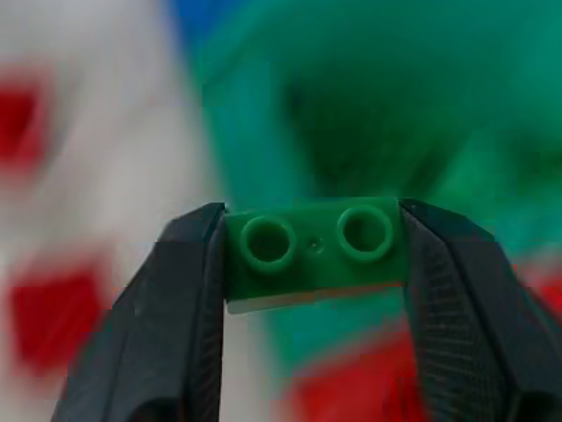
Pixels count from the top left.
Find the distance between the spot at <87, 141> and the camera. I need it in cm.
It's 21 cm away.
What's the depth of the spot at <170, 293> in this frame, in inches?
Depth: 3 in.
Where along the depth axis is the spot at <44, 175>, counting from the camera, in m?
0.20 m, roughly.
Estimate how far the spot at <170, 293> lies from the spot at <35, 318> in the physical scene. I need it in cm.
They're about 13 cm apart.
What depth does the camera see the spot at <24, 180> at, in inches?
Around 8 in.
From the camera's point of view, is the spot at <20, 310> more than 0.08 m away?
yes
